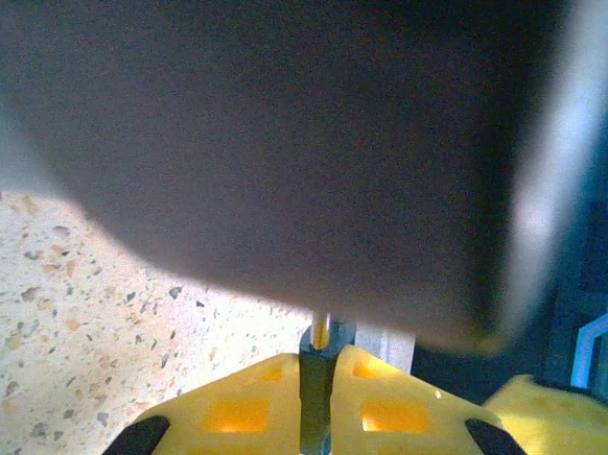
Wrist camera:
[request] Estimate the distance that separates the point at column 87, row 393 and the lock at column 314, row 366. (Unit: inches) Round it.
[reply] About 2 in apart.
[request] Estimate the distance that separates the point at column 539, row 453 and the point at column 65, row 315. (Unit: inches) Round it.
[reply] About 6 in apart.
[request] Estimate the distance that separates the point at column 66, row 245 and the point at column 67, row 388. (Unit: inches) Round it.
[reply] About 1 in apart.
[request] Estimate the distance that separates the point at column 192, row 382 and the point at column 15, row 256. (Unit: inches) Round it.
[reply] About 3 in apart.
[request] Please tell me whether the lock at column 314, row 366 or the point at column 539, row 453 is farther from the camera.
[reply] Probably the point at column 539, row 453.
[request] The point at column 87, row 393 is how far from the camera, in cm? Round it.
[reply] 9 cm, roughly.
